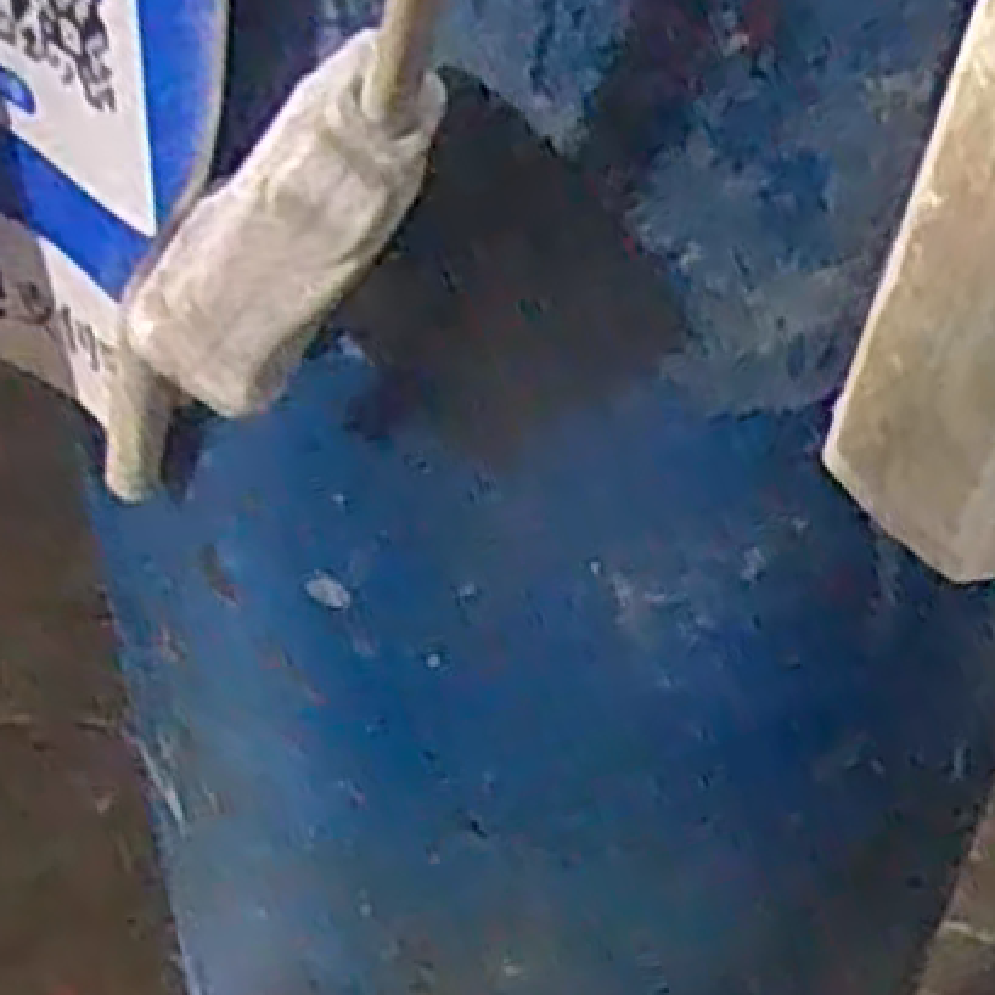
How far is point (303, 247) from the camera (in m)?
0.187
